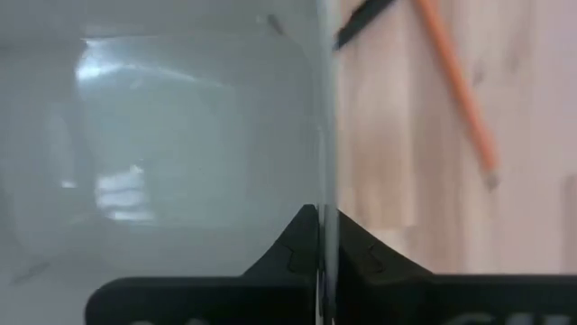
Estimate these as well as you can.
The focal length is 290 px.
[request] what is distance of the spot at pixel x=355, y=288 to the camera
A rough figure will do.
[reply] ~0.06 m
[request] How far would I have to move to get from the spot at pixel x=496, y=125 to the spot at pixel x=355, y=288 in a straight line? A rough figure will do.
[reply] ~0.20 m
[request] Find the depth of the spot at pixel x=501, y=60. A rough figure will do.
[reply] ~0.20 m
